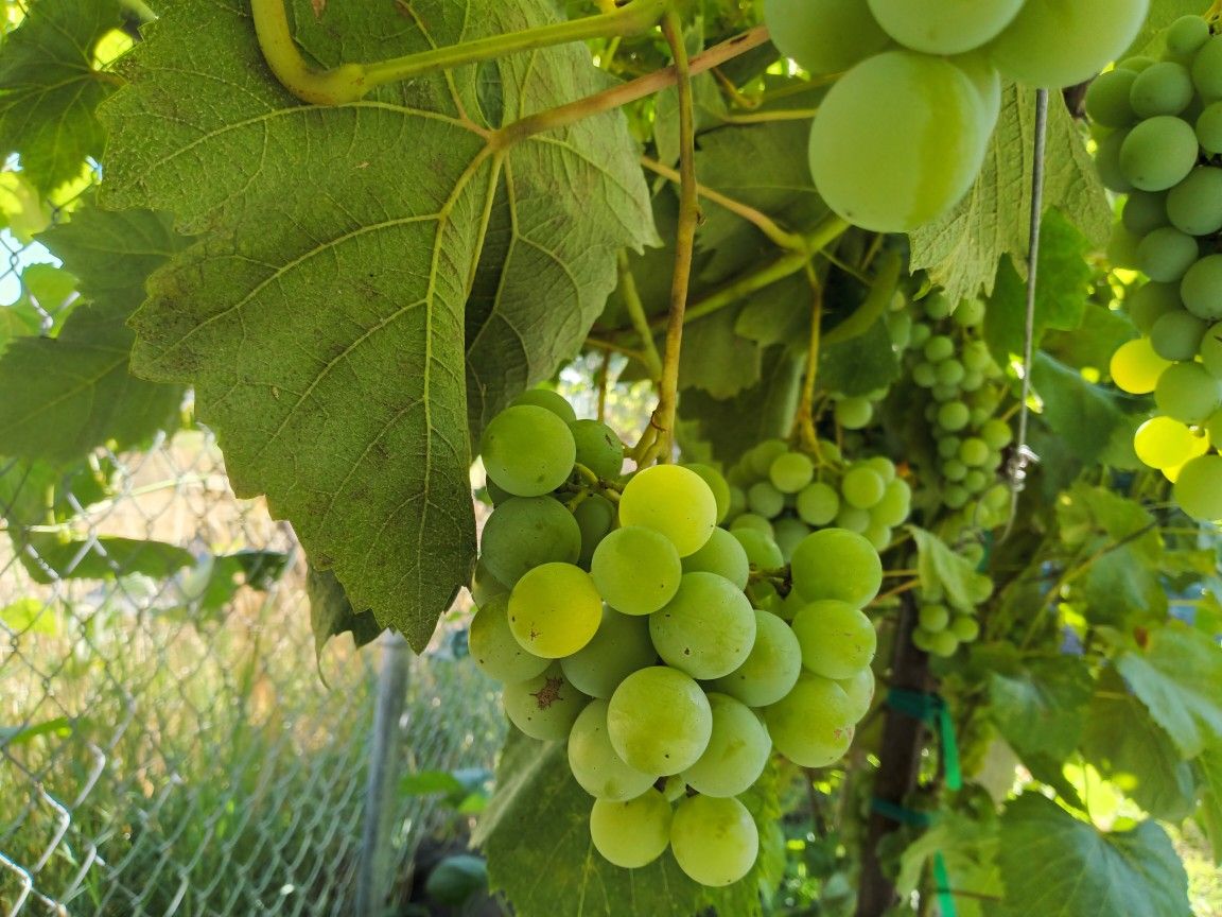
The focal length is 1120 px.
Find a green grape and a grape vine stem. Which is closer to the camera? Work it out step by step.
Green grape: at (898, 141), depth ~ 13.3 cm
Grape vine stem: at (681, 259), depth ~ 22.1 cm
Comparison: 13.3 < 22.1
Closer: green grape
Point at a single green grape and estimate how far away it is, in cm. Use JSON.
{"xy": [714, 838], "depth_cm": 20.7}
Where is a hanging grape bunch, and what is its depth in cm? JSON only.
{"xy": [660, 640], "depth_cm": 20.2}
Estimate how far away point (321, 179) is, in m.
0.21
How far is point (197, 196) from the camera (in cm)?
19.6
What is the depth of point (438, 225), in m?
0.22
